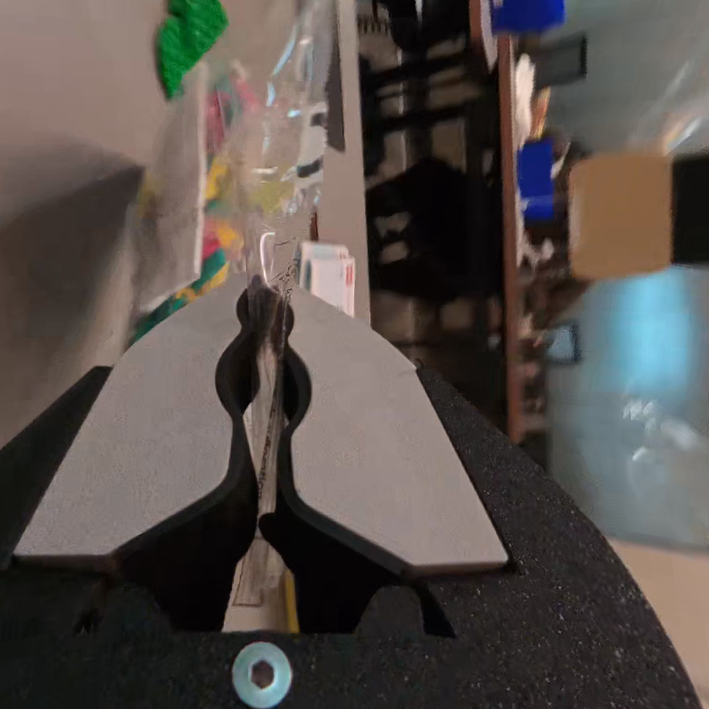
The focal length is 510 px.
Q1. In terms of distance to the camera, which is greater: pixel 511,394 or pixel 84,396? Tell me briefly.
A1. Of pixel 511,394 and pixel 84,396, the one sitting further away is pixel 511,394.

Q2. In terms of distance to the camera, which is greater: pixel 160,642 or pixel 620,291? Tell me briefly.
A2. Of pixel 160,642 and pixel 620,291, the one sitting further away is pixel 620,291.

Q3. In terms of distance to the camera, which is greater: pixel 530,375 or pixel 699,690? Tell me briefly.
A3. Of pixel 530,375 and pixel 699,690, the one sitting further away is pixel 699,690.

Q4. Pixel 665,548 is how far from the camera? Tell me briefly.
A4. The estimated depth of pixel 665,548 from the camera is 3.77 meters.

